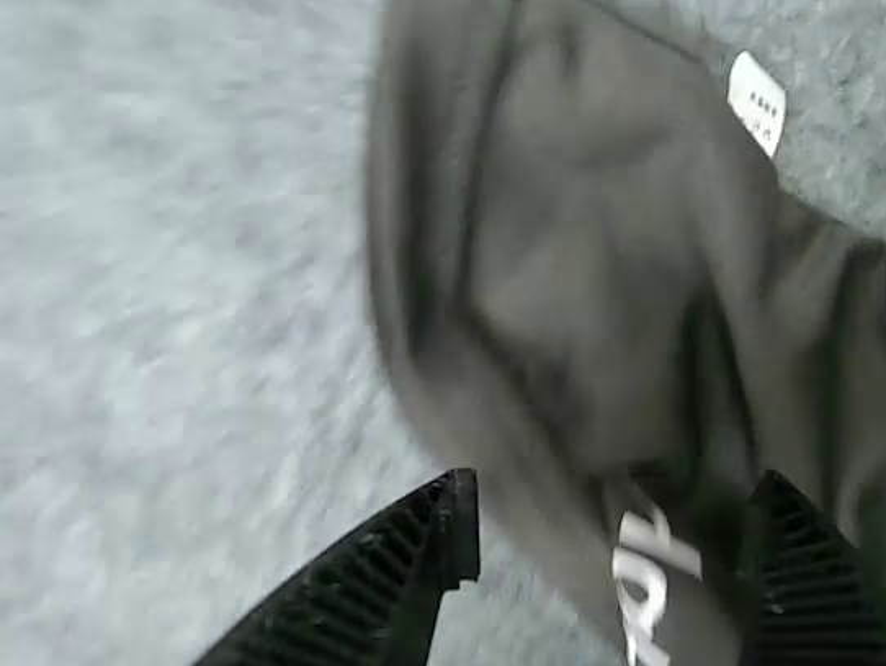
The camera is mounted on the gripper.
What does the white tag measure lengthwise?
Probably 0.6 inches.
Guess how far the shirt is from the lens.
5.5 inches from the camera.
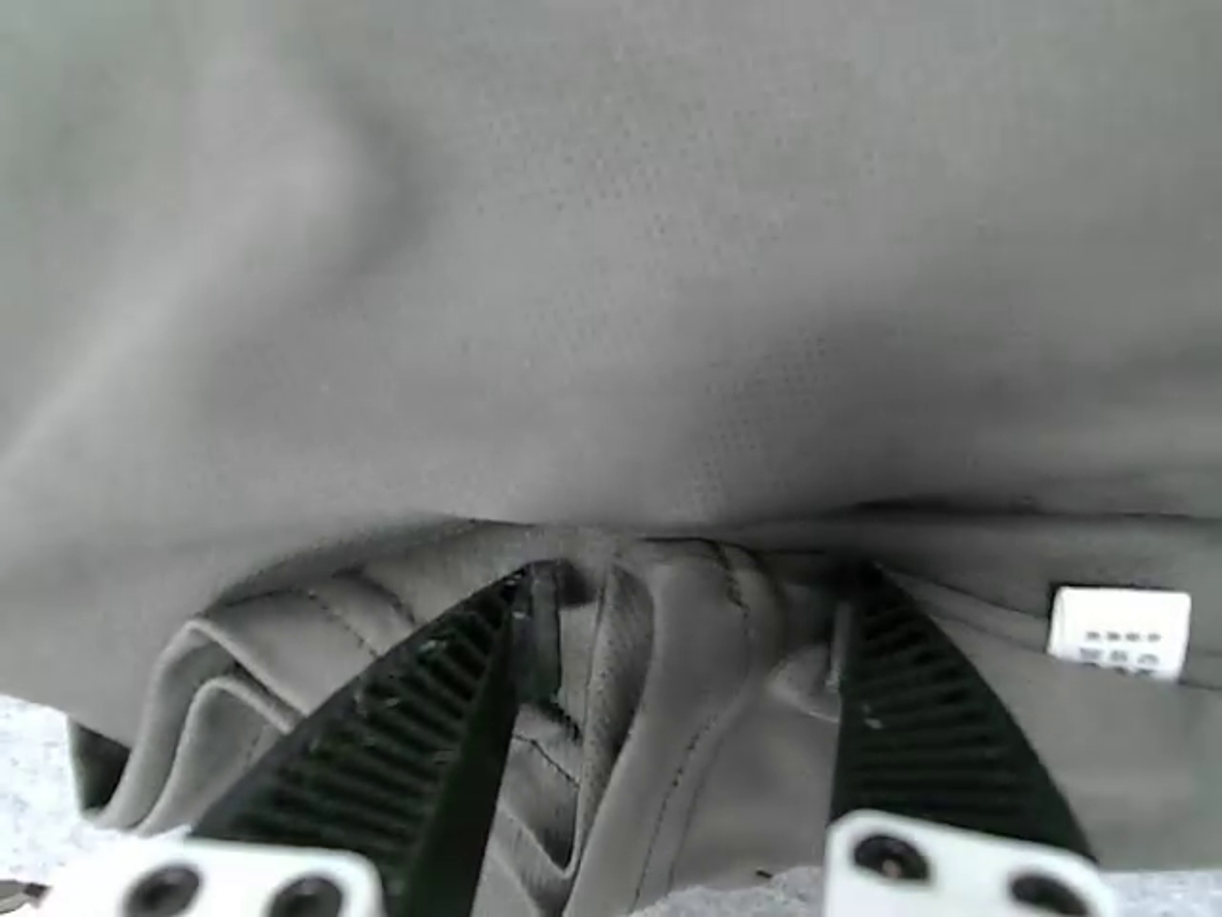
Guess how far the small white tag is from the lens.
5.9 inches from the camera.
